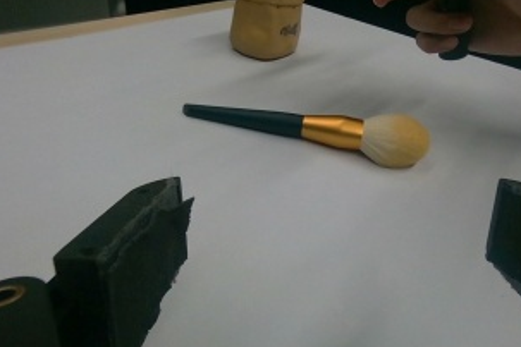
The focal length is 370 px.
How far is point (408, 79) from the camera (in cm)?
43.9
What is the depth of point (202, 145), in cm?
27.3
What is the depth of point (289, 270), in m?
0.198
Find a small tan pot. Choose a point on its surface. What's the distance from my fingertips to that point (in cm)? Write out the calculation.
Where the fingertips would meet: pixel (336, 198), depth ≈ 11.4 cm
Small tan pot: pixel (267, 18), depth ≈ 39.1 cm
Ahead = object depth - fingertip depth = 39.1 - 11.4 = 27.7 cm
Right of the fingertips ≈ -4.9 cm
Down from the fingertips ≈ -17.1 cm
Total distance = √(ahead² + right² + down²) = √(27.7² + (-4.9)² + (-17.1)²) = 32.9 cm
